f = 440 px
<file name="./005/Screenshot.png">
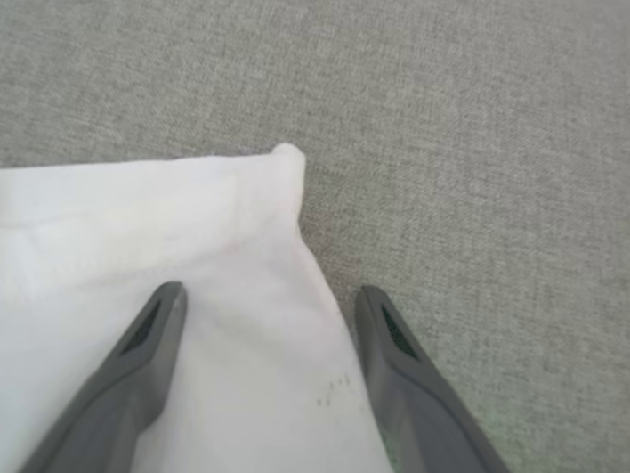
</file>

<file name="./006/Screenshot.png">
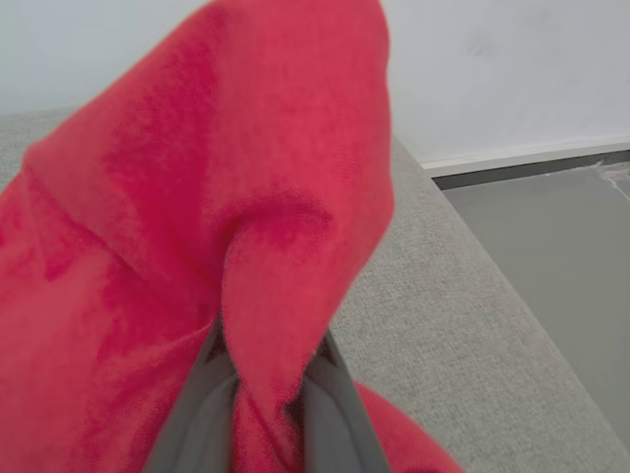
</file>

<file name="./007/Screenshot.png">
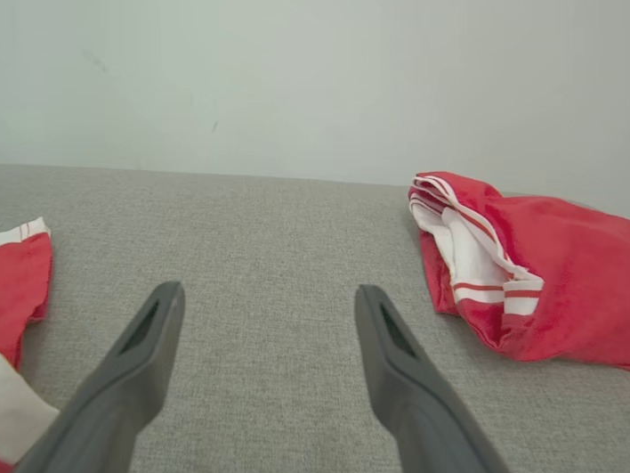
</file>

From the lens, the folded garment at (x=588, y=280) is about 26.7 centimeters away.
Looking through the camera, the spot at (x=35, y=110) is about 59.6 centimeters away.
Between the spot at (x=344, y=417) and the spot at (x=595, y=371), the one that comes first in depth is the spot at (x=344, y=417).
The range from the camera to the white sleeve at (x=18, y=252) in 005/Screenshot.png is 9.6 centimeters.
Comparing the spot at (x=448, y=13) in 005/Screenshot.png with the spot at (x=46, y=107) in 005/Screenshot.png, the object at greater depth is the spot at (x=448, y=13) in 005/Screenshot.png.
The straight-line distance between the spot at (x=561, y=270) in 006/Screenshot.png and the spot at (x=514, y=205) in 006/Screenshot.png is 14.1 centimeters.
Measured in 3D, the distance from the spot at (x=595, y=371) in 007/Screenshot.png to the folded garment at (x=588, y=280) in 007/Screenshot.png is 5.2 centimeters.
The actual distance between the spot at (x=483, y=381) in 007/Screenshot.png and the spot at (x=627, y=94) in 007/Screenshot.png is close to 59.2 centimeters.
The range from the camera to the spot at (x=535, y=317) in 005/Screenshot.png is 12.5 centimeters.
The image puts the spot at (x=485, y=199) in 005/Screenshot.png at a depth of 13.2 centimeters.
